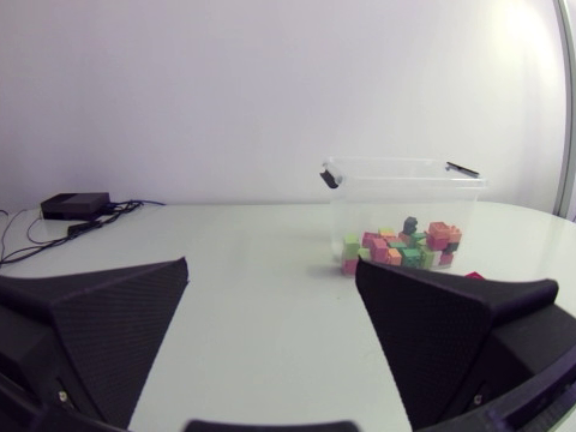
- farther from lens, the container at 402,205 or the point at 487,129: point at 487,129
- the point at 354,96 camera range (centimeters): 72
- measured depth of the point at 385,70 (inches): 27
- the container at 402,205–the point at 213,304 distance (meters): 0.32
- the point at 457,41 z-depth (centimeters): 65
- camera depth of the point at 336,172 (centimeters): 41
